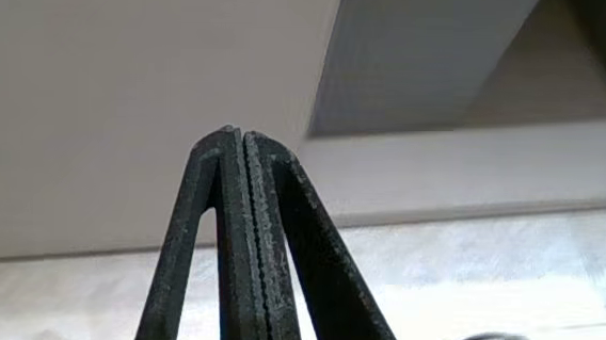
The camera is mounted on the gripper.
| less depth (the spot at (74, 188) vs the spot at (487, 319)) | The spot at (74, 188) |
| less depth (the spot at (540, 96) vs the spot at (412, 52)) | The spot at (412, 52) |
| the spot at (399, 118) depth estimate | 85 cm |
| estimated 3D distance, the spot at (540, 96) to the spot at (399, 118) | 22 cm |
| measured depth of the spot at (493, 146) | 90 cm |
